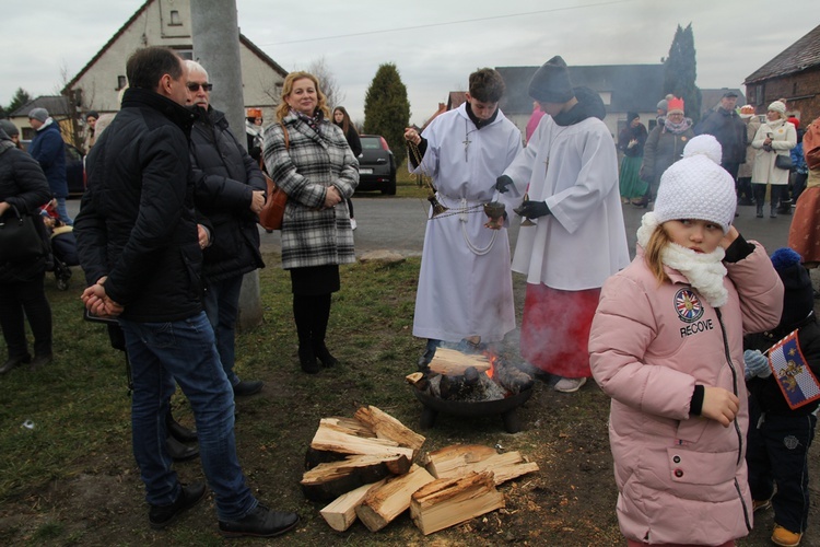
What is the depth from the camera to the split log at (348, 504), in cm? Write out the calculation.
Opposite edges: (325, 521), (385, 479)
Real span across the view ~ 34.8 cm
Span in pixels = sqrt((385 - 325)**2 + (521 - 479)**2) = 73 px
Focal length ~ 620 px
Depth = focal length * real span / span in pixels = 620 * 34.8 / 73 = 295.6 cm
